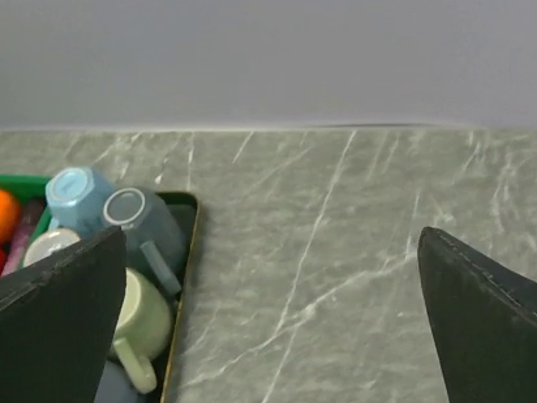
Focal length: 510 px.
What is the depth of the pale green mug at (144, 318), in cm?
50.5
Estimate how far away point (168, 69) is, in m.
0.693
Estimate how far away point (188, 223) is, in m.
0.681
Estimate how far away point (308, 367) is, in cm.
55.4
